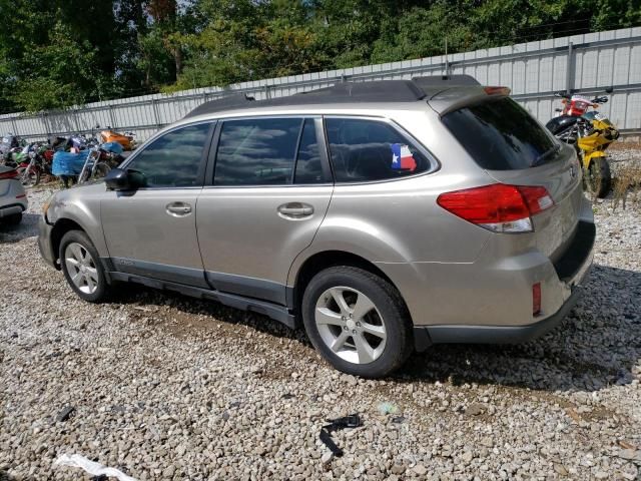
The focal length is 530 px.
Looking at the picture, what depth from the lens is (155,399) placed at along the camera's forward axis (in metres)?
3.50

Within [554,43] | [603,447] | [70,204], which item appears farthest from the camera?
[554,43]

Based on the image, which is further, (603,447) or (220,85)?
(220,85)

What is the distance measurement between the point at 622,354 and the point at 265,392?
2.34m

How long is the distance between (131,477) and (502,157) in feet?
8.67

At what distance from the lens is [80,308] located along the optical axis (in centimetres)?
515

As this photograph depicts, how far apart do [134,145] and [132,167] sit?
13.9 meters

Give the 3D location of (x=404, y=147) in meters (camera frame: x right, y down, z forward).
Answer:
(0.48, -0.53, 3.06)

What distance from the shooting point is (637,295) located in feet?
14.1

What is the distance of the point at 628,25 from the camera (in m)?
16.2

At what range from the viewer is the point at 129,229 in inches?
176

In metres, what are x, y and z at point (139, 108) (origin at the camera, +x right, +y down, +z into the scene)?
(-6.75, -4.92, 19.94)

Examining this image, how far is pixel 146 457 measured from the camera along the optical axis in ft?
9.70

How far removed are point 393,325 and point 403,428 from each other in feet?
1.89

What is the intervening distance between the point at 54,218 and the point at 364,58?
1684 cm

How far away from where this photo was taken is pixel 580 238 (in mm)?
3477

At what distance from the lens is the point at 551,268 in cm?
290

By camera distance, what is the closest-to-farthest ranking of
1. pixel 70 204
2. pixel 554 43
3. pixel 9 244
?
pixel 70 204
pixel 9 244
pixel 554 43

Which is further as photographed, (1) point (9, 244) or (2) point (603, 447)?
(1) point (9, 244)

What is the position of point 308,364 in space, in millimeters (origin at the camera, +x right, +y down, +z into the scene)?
(-81, 870, 3756)

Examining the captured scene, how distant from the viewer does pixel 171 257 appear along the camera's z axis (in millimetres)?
4238

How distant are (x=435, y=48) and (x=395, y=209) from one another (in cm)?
1676

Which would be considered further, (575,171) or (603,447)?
(575,171)
